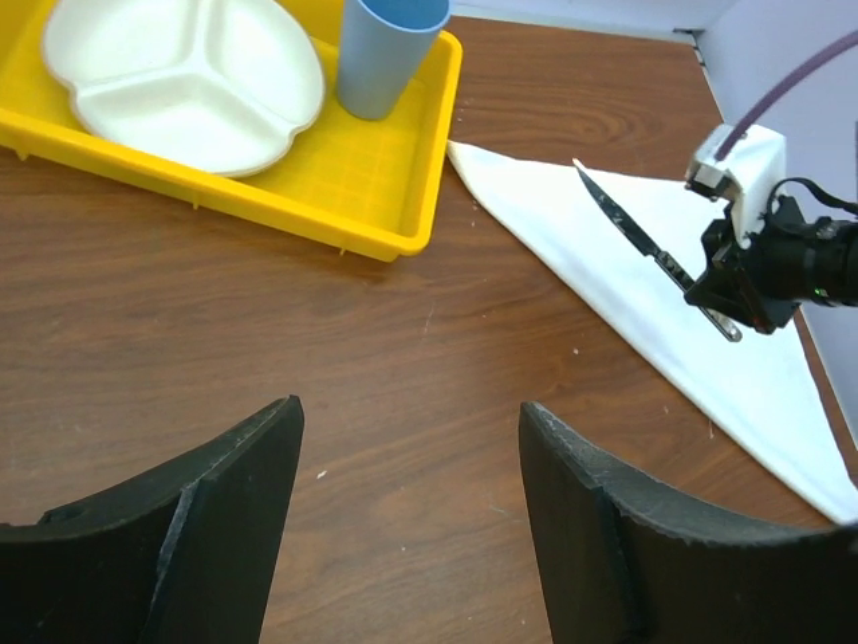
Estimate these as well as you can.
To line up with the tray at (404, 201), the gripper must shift left.
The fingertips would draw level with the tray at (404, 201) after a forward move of 34.6 centimetres.
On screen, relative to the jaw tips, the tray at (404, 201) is higher.
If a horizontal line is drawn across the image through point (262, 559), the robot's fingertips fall above it.
